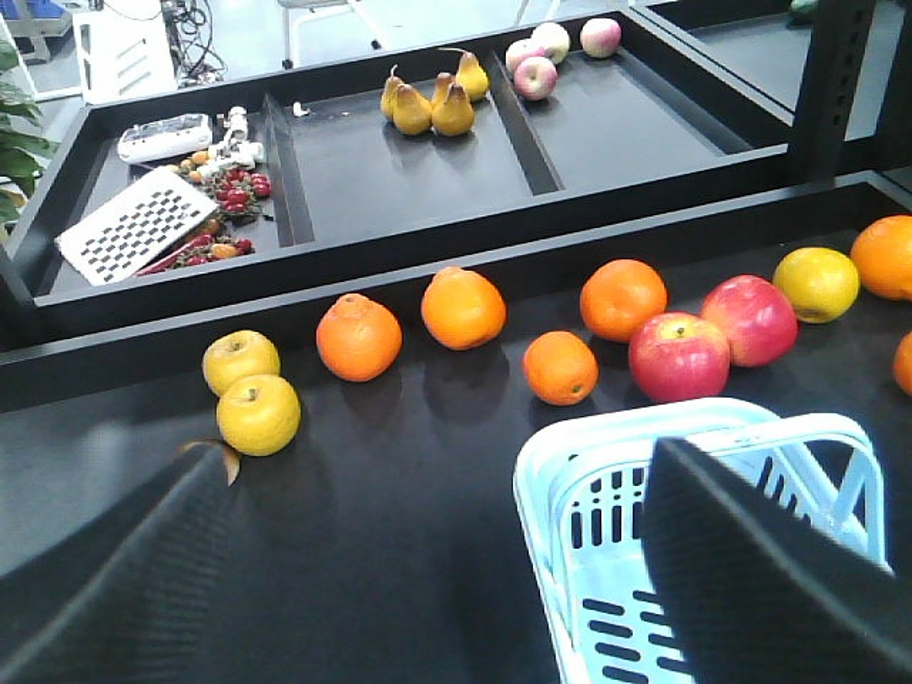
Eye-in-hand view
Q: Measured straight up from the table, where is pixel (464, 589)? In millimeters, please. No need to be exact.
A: 0
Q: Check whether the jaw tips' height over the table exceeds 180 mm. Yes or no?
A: Yes
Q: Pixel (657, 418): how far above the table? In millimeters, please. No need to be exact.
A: 147
